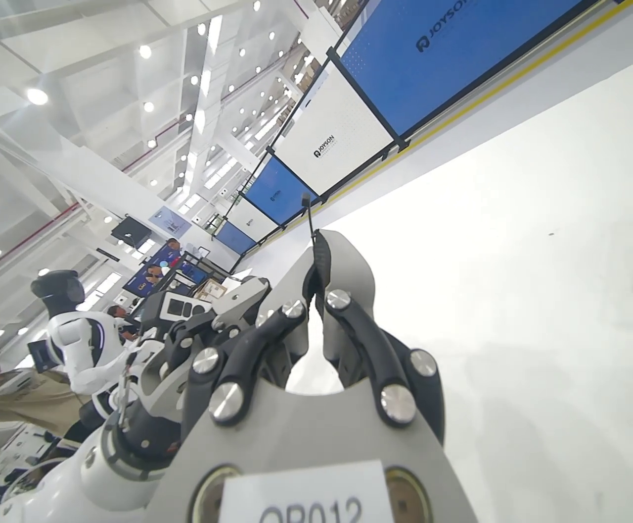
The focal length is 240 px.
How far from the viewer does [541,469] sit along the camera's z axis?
12.8 centimetres

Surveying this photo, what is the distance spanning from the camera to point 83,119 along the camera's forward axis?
5.001 metres

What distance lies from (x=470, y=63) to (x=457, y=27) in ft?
0.823

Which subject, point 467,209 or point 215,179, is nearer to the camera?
point 467,209

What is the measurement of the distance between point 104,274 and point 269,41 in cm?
826.8

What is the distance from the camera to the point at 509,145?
1.014 ft

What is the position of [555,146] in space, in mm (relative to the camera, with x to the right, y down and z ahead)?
(267, -116, 253)

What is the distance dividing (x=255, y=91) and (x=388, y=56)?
20.870 feet

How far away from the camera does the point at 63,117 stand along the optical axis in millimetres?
4671

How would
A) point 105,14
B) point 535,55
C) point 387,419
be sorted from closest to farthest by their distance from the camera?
point 387,419, point 535,55, point 105,14

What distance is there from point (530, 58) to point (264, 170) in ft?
9.571

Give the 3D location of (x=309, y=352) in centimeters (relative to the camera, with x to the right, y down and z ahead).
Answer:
(-1.5, 16.6, 35.9)

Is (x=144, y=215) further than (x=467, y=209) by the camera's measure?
Yes

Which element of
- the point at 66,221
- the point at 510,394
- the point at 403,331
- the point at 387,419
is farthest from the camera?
the point at 66,221

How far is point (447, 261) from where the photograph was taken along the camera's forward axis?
0.270 metres

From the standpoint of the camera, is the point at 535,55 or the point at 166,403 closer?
the point at 166,403

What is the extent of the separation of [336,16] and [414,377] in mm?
8549

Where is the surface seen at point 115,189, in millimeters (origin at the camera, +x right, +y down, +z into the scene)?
(-4502, -1308, 4809)

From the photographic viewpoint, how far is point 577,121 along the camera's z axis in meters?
0.250

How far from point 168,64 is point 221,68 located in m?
1.309

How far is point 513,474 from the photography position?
0.134m

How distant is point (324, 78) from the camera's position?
2.143 metres

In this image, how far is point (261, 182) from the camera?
11.661ft
